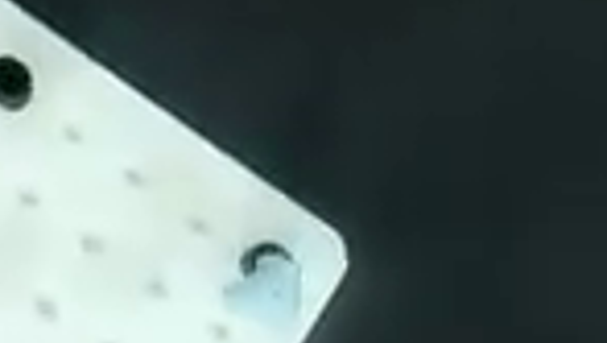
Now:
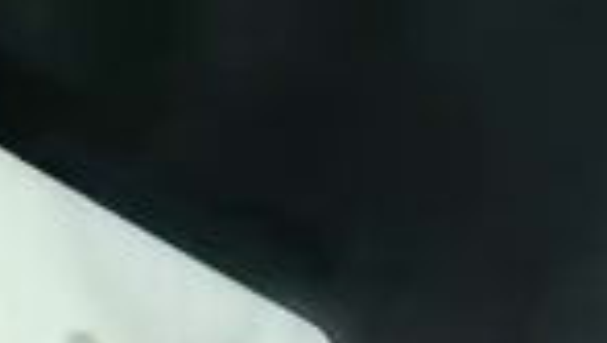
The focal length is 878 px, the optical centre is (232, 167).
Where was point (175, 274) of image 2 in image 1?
[256, 188]
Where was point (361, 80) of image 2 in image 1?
[369, 96]
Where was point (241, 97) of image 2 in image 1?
[299, 99]
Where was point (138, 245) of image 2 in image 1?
[236, 169]
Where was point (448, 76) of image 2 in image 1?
[423, 99]
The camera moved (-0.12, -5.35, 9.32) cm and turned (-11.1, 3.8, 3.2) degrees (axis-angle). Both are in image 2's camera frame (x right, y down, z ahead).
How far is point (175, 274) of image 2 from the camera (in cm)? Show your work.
Match in image 1: (256, 188)
Lens distortion: small
Corrected for the turn = (256, 188) rotated by (11.1, -3.8, -3.2) degrees = (194, 17)
Shift in y = 17 - 274 = -257 px
Pixels from centre = 17 - 167 = -150 px
Depth = (focal length * move down - pixels from centre * move ahead) / shift = (878 * (-5.35) - (-150) * 9.32) / (-257) = (-4697.3 - (-1398)) / (-257) = -3299.3 / (-257) = 12.8 cm
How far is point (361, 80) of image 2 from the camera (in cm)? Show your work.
Match in image 1: (369, 96)
Lens distortion: small
Corrected for the turn = (369, 96) rotated by (11.1, -3.8, -3.2) degrees = (304, -85)
Shift in y = -85 - 80 = -165 px
Pixels from centre = -85 - 167 = -252 px
Depth = (focal length * move down - pixels from centre * move ahead) / shift = (878 * (-5.35) - (-252) * 9.32) / (-165) = (-4697.3 - (-2348.64)) / (-165) = -2348.66 / (-165) = 14.2 cm
